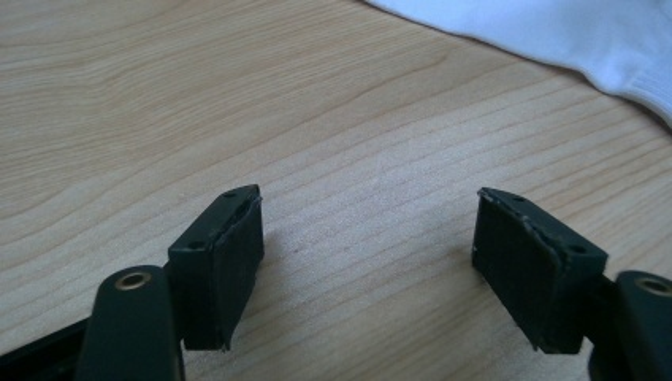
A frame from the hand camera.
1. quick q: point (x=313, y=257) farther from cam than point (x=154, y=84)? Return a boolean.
false
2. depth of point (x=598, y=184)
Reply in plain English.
Point (x=598, y=184) sits 11.7 centimeters from the camera.
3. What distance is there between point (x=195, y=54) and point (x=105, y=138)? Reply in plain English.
Straight-line distance, point (x=195, y=54) to point (x=105, y=138): 5.2 centimeters.
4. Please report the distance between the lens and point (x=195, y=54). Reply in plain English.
In camera coordinates, point (x=195, y=54) has a depth of 14.8 centimeters.
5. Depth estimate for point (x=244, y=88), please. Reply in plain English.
The camera depth at point (x=244, y=88) is 13.8 centimeters.
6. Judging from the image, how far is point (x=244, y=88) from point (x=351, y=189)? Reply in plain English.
The 3D distance between point (x=244, y=88) and point (x=351, y=189) comes to 6.3 centimeters.
